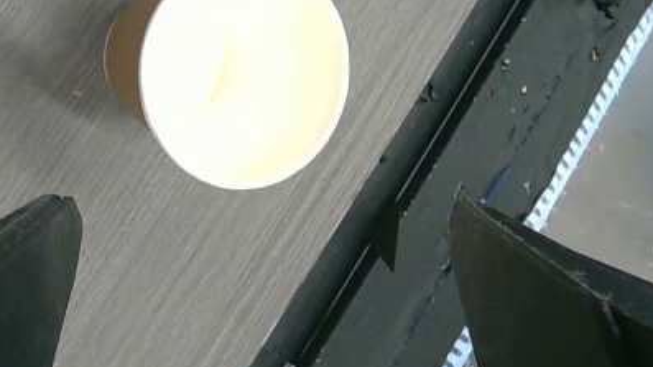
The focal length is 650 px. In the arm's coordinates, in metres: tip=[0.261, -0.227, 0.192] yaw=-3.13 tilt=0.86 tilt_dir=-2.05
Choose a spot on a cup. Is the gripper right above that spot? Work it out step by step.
Cup: pixel (231, 58)
Where the gripper would land: (81, 121)
Offset right in the image ≈ 0.076 m
Offset up in the image ≈ 0.029 m
Image right, in the arm's axes = (cos(yaw), sin(yaw)) = (cos(-3.13), sin(-3.13)) = (-1.000, -0.012)
Image up, in the arm's axes = (-sin(yaw), cos(yaw)) = (0.012, -1.000)
Move = offset right * image right + offset up * image up = 0.076 * (-1.000, -0.012) + 0.029 * (0.012, -1.000) = (-0.076, -0.030) m
New position = tip + move = (0.261, -0.227) + (-0.076, -0.030) = (0.185, -0.257) m
Distance to move = sqrt((-0.076)^2 + (-0.030)^2) = 0.082 m
Lined up (within 0.02 m)? 0.082 >= 0.02, so no
